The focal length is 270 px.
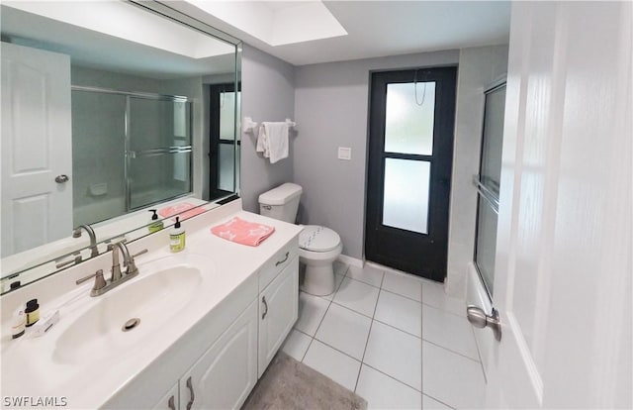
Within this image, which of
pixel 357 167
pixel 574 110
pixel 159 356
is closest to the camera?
pixel 574 110

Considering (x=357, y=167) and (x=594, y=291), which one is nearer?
(x=594, y=291)

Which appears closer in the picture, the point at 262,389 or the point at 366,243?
the point at 262,389

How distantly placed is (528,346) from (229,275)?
1.03m

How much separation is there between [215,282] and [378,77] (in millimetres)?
2223

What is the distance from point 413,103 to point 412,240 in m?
1.23

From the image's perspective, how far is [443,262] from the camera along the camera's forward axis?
248cm

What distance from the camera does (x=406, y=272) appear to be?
266 cm

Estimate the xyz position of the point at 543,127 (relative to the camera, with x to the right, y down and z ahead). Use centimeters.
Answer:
(39, -13, 47)

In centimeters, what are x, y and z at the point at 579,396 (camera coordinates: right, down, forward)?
(32, 23, 33)

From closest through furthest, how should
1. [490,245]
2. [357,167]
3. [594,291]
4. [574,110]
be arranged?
1. [594,291]
2. [574,110]
3. [490,245]
4. [357,167]

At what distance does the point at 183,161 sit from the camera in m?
1.64

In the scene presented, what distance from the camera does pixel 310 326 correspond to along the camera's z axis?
6.45ft

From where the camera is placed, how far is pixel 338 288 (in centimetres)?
242

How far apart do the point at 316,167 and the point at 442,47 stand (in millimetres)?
1442

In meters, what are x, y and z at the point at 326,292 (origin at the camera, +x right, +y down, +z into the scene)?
(0.09, 0.74, 2.32)

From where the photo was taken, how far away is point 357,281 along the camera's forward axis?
2.53 metres

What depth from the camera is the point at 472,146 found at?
213 centimetres

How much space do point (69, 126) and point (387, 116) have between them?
2.22 meters

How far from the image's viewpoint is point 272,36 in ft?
6.66

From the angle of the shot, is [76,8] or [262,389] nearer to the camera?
[76,8]

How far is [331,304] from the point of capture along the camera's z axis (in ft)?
7.26

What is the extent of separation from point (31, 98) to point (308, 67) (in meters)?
2.12
